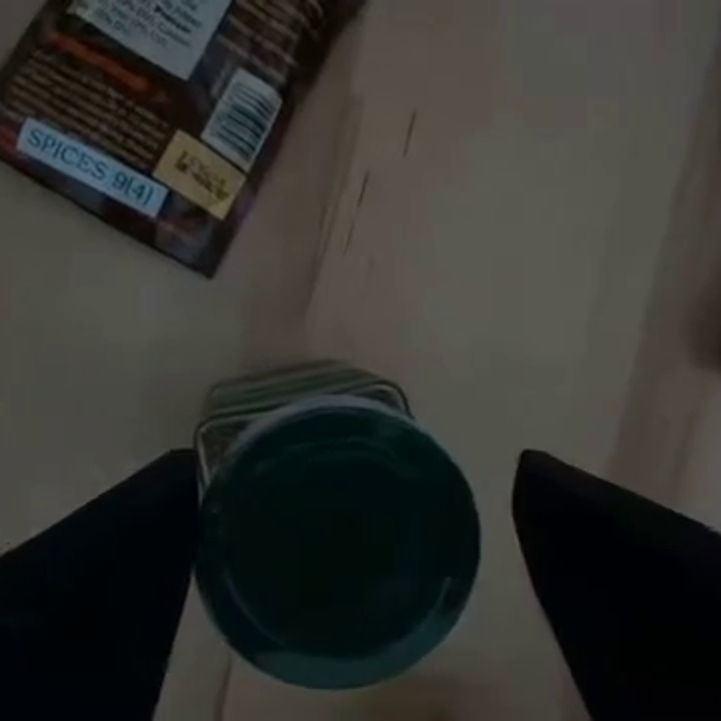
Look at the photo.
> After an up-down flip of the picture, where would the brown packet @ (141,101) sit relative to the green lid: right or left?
left
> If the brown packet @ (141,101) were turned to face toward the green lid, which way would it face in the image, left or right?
right
